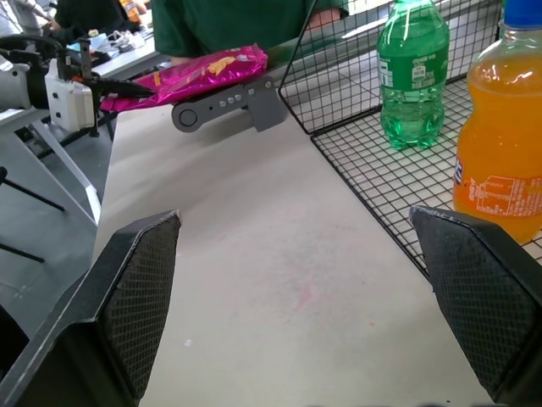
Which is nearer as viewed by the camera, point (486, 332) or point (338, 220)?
point (486, 332)

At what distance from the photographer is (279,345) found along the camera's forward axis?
226 millimetres

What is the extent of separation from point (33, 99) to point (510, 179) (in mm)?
438

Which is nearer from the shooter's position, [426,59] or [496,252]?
[496,252]

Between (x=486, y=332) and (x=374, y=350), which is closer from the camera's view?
(x=486, y=332)

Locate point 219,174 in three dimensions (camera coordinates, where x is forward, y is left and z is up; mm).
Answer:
(409, 56, 35)

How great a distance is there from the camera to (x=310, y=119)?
434 millimetres

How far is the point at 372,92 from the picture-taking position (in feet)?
1.45

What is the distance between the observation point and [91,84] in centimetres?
37.5

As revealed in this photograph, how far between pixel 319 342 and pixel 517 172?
15.6cm

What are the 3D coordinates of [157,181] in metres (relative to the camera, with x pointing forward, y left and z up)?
(0.443, 0.145, 0.028)

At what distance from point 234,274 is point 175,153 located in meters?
0.26

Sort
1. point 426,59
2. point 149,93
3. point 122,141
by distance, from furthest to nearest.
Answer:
point 122,141 > point 149,93 > point 426,59

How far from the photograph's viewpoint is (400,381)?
18.5 cm

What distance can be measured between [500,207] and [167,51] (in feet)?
2.65

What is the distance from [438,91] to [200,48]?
2.196ft

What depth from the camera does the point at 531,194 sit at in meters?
0.19

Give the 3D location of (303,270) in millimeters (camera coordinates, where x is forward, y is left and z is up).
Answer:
(264, -30, -54)

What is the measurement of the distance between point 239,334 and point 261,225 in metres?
0.11

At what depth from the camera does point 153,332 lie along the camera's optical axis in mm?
75

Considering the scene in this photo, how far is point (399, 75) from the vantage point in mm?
302

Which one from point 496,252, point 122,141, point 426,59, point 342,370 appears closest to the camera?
point 496,252

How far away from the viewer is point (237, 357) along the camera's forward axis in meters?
0.23
